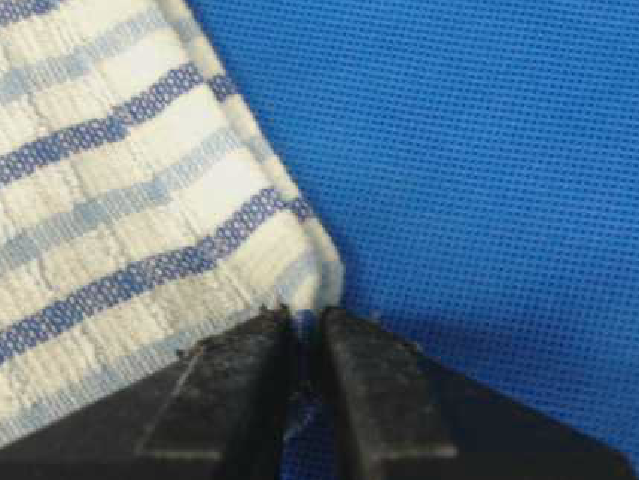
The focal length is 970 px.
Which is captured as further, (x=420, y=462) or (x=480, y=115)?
(x=480, y=115)

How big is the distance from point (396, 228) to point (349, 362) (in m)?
0.057

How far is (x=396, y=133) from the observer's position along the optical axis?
7.15 inches

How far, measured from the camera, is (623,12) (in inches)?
7.35

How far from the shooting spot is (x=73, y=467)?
0.084 meters

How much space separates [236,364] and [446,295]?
64mm

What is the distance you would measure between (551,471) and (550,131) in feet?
0.353

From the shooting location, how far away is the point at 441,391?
4.23 inches

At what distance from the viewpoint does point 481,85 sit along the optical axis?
0.184 m

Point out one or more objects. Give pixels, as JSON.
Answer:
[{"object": "towel", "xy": [24, 181]}]

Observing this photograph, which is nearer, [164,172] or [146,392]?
[146,392]

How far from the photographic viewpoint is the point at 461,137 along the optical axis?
0.181 metres

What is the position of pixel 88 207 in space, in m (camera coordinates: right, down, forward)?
(-0.040, -0.006, 0.168)

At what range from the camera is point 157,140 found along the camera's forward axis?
175 millimetres

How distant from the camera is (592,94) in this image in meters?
0.183

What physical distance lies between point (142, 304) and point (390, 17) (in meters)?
0.072

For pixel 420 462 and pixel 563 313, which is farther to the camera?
pixel 563 313

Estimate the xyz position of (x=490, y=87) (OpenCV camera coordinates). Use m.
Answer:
(0.032, -0.029, 0.184)
